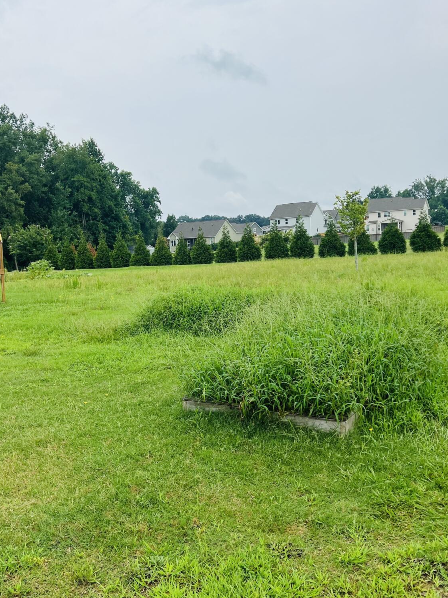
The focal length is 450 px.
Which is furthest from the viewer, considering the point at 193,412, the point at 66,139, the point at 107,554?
the point at 66,139

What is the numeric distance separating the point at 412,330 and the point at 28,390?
4.51 m

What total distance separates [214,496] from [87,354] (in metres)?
4.24

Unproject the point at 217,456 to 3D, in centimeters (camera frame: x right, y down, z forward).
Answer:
(-5, 118, 336)

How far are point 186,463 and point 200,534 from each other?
0.84 meters

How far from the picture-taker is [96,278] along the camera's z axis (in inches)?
702

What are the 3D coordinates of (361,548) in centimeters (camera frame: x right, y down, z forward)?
(70, 127, 231)

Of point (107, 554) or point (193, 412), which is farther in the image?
point (193, 412)

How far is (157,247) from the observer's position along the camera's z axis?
33655mm

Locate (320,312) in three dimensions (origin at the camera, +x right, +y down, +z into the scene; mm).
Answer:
(1174, 166, 5585)

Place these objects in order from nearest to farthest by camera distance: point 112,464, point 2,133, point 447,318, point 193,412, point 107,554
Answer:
point 107,554, point 112,464, point 193,412, point 447,318, point 2,133

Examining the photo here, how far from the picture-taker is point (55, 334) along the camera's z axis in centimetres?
809

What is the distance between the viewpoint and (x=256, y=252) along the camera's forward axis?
3146 centimetres

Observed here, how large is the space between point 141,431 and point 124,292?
983cm

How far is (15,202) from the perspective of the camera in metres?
37.1

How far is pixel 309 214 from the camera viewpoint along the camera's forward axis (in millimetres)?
64491

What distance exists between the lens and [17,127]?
151 ft

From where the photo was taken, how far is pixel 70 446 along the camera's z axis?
358 centimetres

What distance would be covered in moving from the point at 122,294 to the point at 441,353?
368 inches

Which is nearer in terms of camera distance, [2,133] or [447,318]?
[447,318]

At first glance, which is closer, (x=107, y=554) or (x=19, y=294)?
(x=107, y=554)

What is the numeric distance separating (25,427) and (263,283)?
8.36m

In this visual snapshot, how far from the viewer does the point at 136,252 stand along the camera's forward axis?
109ft
